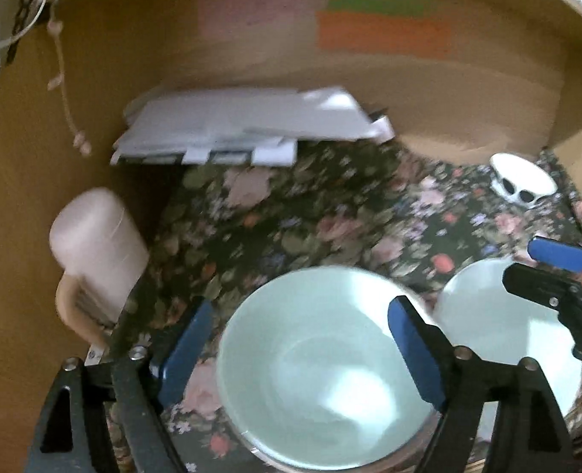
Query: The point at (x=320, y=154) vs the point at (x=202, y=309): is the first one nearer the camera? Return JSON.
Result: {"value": false}
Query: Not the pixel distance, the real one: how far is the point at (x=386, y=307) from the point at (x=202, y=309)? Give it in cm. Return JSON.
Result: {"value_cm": 14.2}
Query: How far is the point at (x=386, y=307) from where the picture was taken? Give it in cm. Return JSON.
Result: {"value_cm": 18.7}
